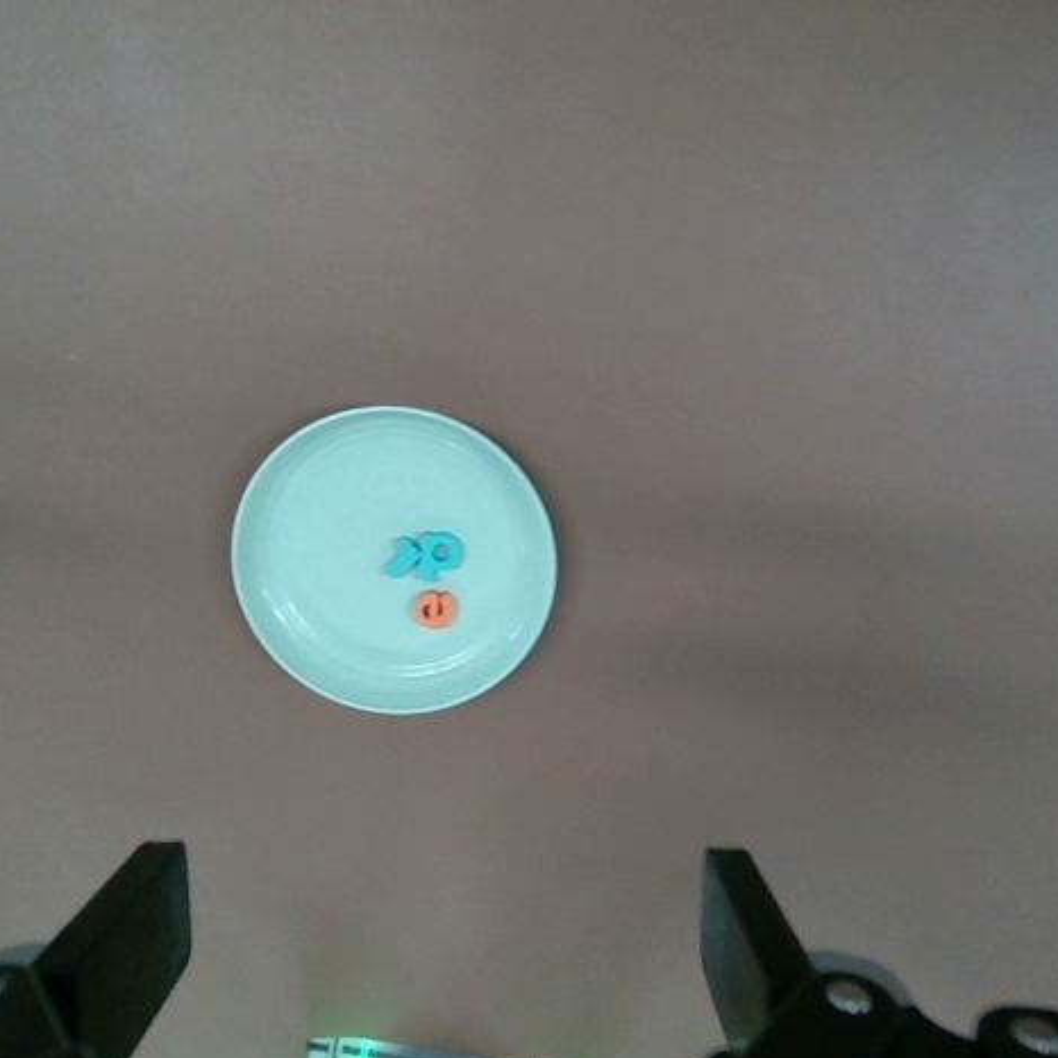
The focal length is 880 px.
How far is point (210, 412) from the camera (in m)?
0.537
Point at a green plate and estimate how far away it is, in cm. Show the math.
Pixel: (314, 625)
Opposite edges: (232, 560), (557, 560)
Apparent size = 557 - 232 = 325 px
Actual size: about 20.0 cm
Depth = focal length * actual size / apparent size = 880 * 20.0 / 325 = 54.2 cm
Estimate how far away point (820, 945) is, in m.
0.643
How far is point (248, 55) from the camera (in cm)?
47.8
